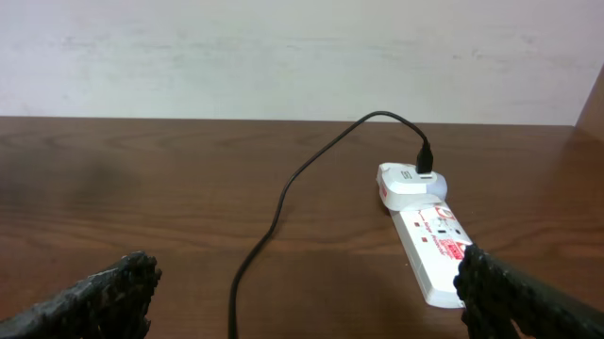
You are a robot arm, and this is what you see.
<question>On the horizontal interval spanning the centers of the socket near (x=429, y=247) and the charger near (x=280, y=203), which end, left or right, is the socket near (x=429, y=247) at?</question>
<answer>right</answer>
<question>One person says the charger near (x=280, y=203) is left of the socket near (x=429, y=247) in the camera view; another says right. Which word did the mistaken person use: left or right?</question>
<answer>right</answer>
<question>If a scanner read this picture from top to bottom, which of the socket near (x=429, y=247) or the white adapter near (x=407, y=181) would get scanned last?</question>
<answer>the socket</answer>
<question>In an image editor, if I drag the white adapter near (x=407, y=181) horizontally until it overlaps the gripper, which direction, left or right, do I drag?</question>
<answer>left</answer>
